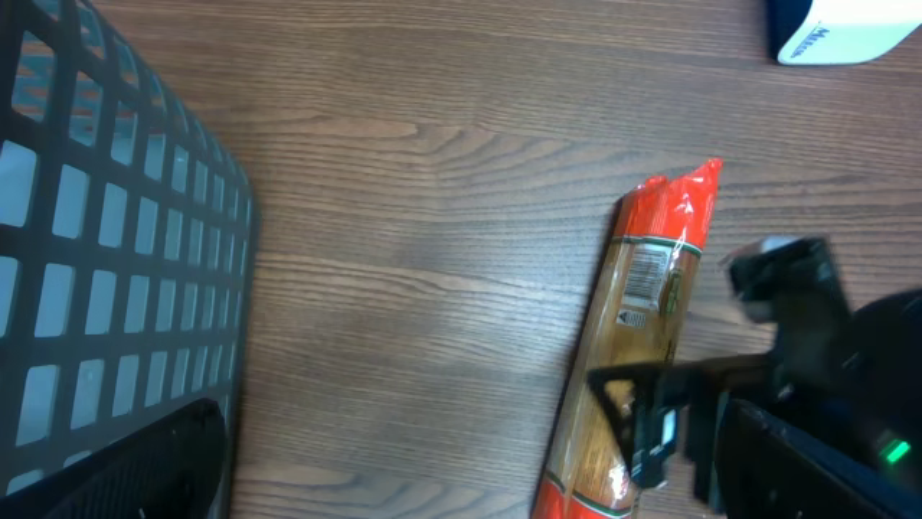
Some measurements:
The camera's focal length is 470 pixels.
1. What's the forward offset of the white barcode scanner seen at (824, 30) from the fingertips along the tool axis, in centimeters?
about 32.5 centimeters
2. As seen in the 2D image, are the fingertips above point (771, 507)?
yes
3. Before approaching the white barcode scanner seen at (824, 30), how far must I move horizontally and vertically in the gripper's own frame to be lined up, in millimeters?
right: 276 millimeters, up: 74 millimeters
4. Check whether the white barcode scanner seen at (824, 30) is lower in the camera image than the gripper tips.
no
